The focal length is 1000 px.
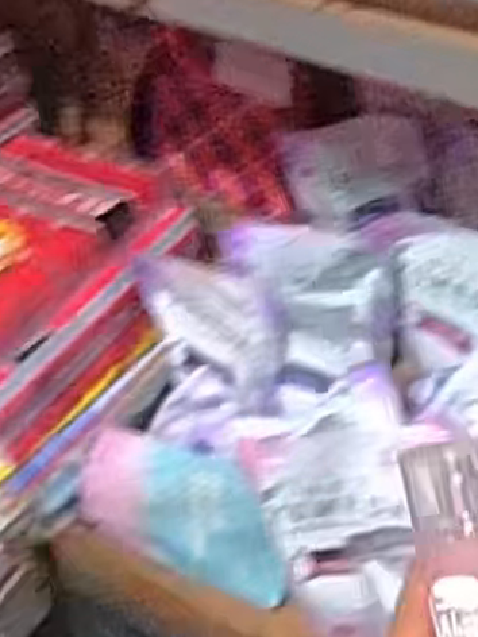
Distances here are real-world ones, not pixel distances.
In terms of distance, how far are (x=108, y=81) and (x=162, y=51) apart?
64mm

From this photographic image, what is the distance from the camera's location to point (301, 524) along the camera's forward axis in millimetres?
678

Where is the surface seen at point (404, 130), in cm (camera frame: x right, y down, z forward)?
(14.8, -16.9, 87.6)

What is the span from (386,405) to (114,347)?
255 millimetres

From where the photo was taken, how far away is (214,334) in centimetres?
82.2

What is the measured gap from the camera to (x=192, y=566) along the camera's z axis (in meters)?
0.790

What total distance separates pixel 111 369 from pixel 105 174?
165 millimetres

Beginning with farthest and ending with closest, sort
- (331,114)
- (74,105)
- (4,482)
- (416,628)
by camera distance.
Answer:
(74,105), (331,114), (4,482), (416,628)

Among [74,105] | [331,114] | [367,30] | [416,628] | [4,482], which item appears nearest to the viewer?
[416,628]

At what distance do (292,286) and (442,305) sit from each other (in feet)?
0.400

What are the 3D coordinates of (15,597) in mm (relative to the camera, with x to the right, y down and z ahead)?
(-178, 225, 860)

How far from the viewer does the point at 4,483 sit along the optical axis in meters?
0.807

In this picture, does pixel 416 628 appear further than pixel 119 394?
No

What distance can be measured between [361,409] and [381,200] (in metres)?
0.232

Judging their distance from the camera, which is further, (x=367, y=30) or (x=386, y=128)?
(x=386, y=128)

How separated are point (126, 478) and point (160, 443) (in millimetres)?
44

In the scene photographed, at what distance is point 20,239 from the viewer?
32.85 inches

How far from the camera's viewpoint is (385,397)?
28.71 inches

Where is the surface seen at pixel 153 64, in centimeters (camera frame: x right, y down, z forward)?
(-8.6, -25.8, 101.3)

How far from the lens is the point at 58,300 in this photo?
82.2 cm

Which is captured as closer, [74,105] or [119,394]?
[119,394]

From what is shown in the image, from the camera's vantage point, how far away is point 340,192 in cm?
87.4

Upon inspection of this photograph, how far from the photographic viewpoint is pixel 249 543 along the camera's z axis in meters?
0.768
